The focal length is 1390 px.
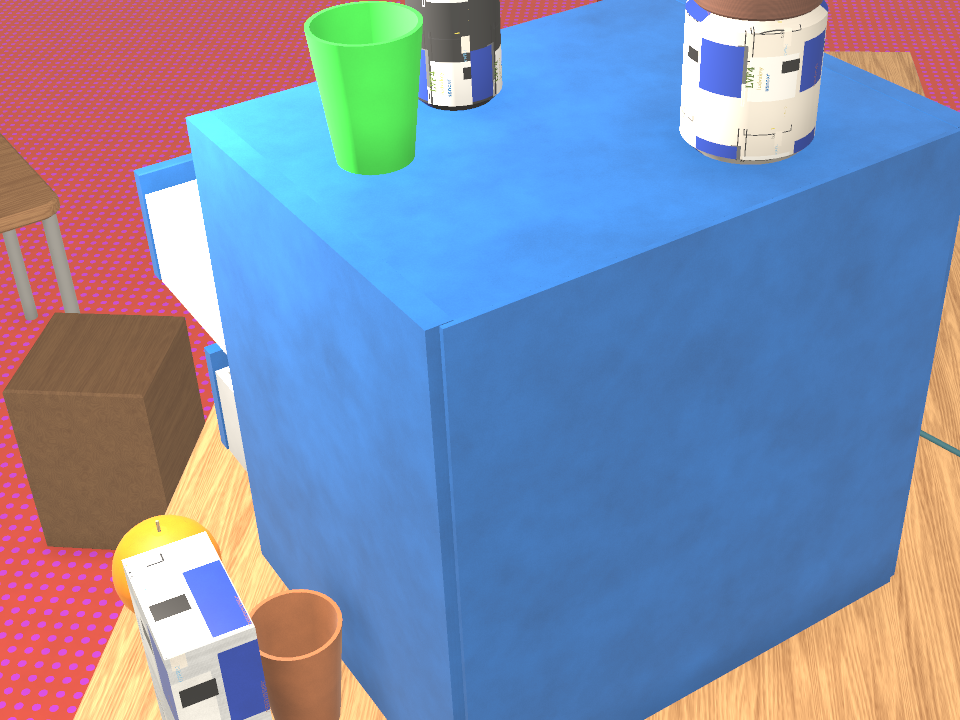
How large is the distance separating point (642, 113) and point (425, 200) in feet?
0.563

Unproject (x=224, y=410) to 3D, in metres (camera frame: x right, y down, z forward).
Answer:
(-0.218, 0.043, 1.187)

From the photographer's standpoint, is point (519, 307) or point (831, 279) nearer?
point (519, 307)

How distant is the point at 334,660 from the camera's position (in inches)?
37.05

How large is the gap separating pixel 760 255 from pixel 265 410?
14.70 inches

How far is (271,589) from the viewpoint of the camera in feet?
3.606

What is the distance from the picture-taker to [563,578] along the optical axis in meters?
0.850

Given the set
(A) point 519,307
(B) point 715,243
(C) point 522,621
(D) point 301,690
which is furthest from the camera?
(D) point 301,690

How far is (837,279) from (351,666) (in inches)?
17.61

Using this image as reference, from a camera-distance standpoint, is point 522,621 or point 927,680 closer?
point 522,621

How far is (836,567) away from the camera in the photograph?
1.024 metres

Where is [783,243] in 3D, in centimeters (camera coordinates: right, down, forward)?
(17.7, -6.8, 81.1)

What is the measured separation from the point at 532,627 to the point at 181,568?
0.229 metres

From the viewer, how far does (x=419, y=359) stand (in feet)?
2.342

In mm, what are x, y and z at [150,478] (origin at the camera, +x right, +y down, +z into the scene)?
(-561, 202, 2372)

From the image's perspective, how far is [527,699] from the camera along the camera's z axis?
89.0 centimetres

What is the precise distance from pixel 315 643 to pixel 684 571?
0.267 m

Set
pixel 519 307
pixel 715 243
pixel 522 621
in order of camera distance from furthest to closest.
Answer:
pixel 522 621, pixel 715 243, pixel 519 307

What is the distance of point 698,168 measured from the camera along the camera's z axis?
826mm

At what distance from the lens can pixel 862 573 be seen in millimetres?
1050

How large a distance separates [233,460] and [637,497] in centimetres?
49.5

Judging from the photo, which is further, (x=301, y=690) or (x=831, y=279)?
(x=301, y=690)

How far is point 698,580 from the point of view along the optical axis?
0.932 meters
